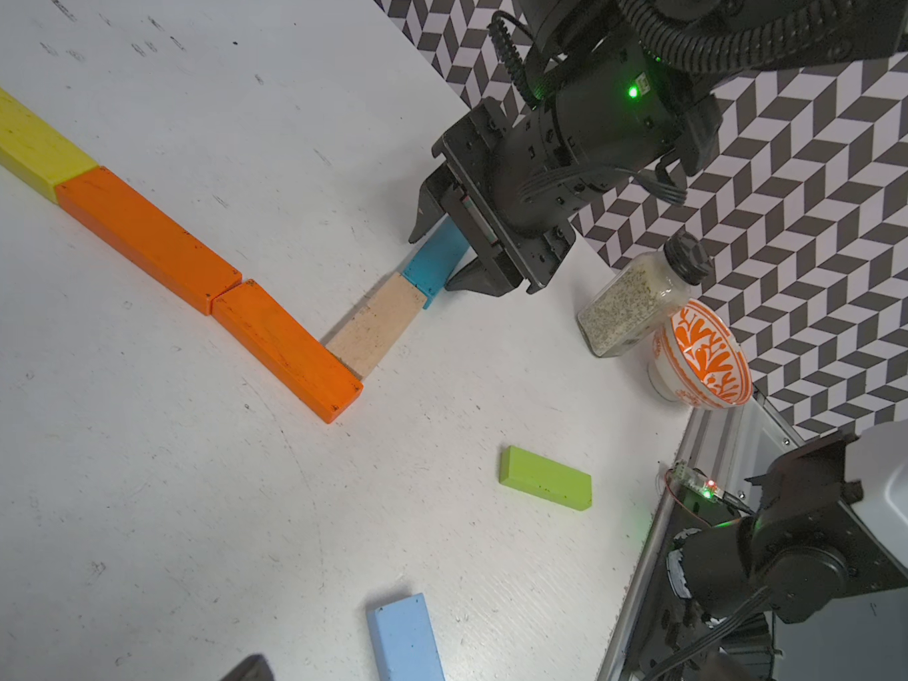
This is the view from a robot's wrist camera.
The orange block at (x=93, y=196) has a width of 1.2 inches.
The distance from the camera to the orange block at (x=93, y=196) comes out to 9.3 inches.
The z-distance from the camera to the wooden block at (x=9, y=132) is 8.9 inches.
